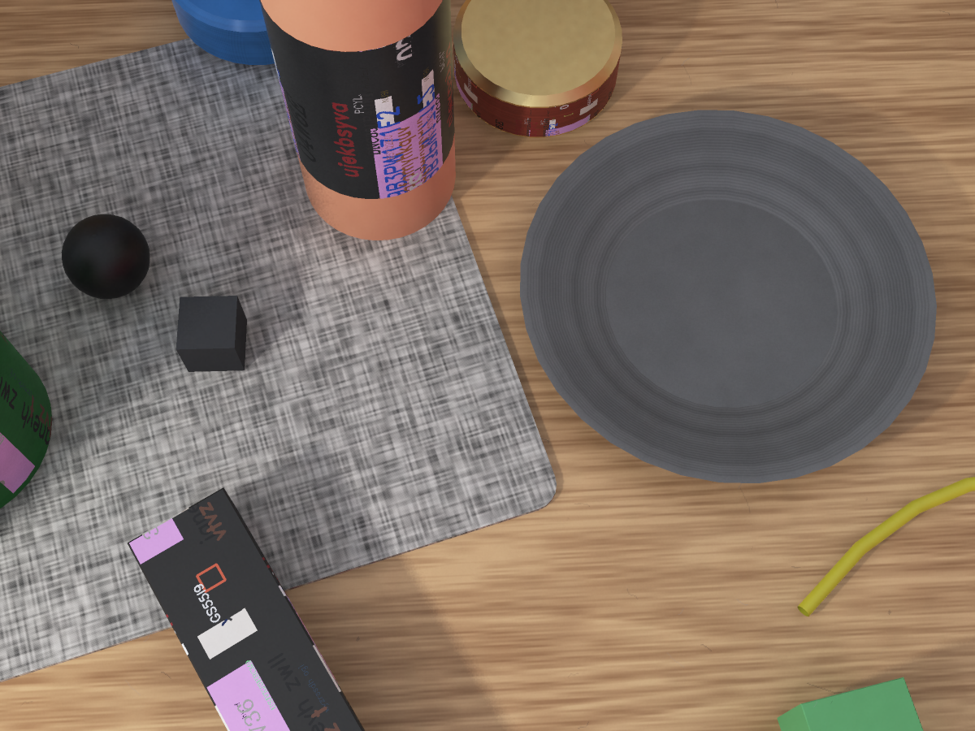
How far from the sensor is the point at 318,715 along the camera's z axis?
495mm

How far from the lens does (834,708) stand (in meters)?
0.493

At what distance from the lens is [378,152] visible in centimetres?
54.6

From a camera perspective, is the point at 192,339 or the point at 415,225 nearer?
the point at 192,339

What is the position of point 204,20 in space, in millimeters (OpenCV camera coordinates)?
(-142, -173, 630)

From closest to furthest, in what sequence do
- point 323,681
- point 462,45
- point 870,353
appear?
point 323,681, point 870,353, point 462,45

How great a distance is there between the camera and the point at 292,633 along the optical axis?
50.8 centimetres

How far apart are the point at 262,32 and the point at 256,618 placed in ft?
0.968

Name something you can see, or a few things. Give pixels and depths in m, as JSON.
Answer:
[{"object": "can", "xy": [536, 62], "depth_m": 0.621}, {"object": "ball", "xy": [106, 256], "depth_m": 0.572}]

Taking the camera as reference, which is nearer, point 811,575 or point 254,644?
point 254,644

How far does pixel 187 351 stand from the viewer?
0.568 metres

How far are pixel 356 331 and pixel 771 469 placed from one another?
7.97 inches

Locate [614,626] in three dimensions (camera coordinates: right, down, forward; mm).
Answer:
(55, 114, 548)

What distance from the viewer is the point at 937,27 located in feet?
2.211

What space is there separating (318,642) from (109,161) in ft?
0.877

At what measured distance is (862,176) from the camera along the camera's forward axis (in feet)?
2.016

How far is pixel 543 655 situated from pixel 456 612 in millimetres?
42

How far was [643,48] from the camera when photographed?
0.667m
